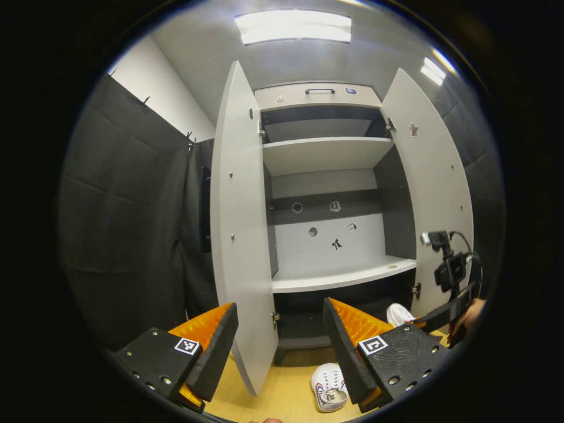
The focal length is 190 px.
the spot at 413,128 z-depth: 15 in
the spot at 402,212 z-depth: 21 in
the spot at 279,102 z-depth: 20 in
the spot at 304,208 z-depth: 27 in
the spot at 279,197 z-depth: 28 in
